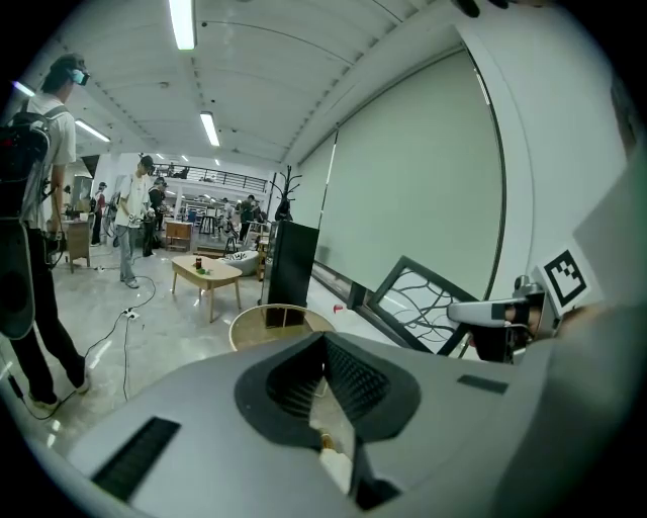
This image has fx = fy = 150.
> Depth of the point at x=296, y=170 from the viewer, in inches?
Roughly 129.2 inches from the viewpoint.
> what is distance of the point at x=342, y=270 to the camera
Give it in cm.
Around 142.7 centimeters.
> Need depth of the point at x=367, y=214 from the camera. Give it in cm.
I'd say 119.4 centimeters.
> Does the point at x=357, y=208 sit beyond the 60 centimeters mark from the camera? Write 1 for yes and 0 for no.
1
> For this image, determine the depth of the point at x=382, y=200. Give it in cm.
Estimated at 106.2 centimeters.
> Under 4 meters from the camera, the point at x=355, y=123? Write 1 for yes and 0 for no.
1
